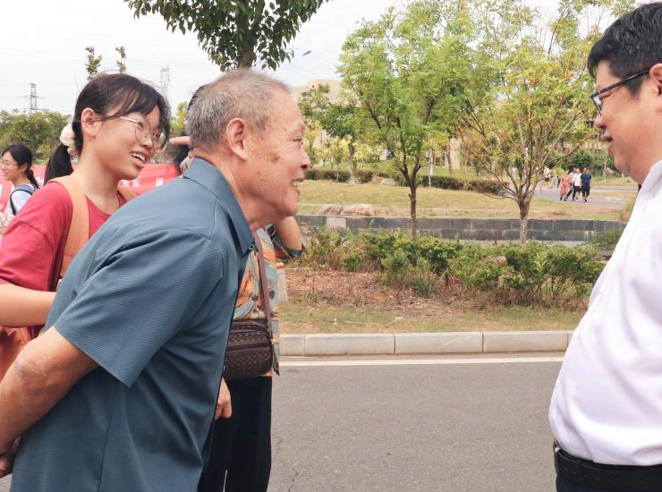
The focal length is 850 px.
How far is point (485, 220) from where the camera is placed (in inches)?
796

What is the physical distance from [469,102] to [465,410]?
690 cm

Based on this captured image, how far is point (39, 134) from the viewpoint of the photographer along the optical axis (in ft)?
105

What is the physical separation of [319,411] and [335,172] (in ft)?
94.6

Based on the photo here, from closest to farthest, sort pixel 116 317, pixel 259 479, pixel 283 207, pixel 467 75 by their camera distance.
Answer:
pixel 116 317, pixel 283 207, pixel 259 479, pixel 467 75

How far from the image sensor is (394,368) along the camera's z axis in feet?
22.1

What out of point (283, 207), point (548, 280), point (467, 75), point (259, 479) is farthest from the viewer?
point (467, 75)

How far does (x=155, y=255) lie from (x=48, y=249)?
889 millimetres

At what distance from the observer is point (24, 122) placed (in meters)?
31.6

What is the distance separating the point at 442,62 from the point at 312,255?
2961 millimetres

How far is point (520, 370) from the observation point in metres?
6.68

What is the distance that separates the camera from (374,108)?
11.0m

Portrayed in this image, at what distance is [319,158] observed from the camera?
35.1 metres

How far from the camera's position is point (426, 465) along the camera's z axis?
4527mm

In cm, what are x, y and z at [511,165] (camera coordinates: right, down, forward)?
(258, -116, 1214)

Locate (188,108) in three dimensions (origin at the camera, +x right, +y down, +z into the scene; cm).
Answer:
(-36, -34, 216)

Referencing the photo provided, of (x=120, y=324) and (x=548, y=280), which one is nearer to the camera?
(x=120, y=324)

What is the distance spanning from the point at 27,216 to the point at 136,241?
2.93 ft

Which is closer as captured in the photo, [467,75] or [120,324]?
[120,324]

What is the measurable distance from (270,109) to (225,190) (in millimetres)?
215

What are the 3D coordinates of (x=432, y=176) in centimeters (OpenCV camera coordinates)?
(399, -272, 3343)

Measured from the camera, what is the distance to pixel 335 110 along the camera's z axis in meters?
11.9

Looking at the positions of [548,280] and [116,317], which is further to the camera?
[548,280]
